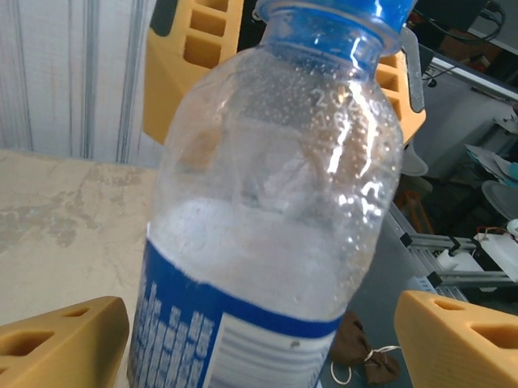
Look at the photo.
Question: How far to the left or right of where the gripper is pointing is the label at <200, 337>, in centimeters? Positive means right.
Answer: -1.1

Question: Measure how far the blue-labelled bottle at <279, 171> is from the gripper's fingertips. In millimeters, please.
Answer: 56

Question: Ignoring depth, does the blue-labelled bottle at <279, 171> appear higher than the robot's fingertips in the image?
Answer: yes

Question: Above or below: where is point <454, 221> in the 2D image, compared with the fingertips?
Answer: above

